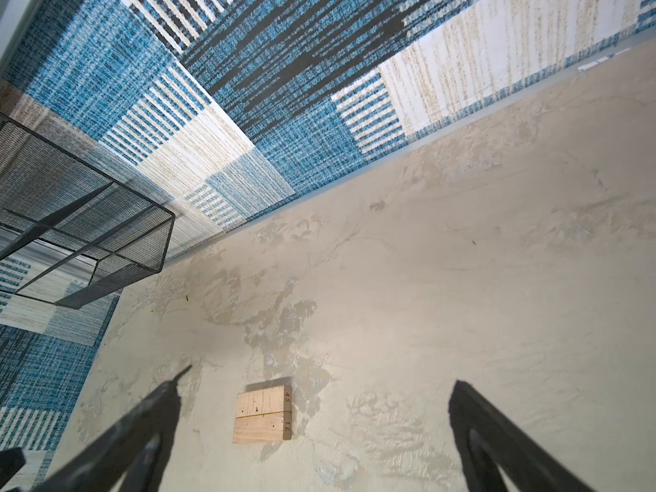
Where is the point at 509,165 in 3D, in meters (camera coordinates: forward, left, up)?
(0.314, -0.198, 0.083)

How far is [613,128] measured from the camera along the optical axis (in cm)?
27.6

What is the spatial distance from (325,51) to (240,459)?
466mm

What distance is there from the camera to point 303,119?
407mm

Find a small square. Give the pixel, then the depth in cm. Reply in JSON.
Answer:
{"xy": [263, 415], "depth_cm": 31.3}

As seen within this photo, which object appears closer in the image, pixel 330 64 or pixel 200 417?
pixel 330 64

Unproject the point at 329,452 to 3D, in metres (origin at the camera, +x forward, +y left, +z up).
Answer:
(0.275, -0.001, -0.189)

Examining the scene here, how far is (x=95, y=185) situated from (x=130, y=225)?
0.323 feet

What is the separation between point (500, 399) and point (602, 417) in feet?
0.189

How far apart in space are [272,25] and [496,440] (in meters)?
0.390

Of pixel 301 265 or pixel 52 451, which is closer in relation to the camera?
pixel 301 265

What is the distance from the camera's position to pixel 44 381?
0.609 meters

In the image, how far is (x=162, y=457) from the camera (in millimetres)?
83

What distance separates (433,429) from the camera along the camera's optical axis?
24.1 centimetres

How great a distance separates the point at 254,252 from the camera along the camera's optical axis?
485 mm

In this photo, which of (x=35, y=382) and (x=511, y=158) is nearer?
(x=511, y=158)

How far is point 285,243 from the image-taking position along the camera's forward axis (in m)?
0.451

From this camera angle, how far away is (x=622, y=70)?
0.975ft
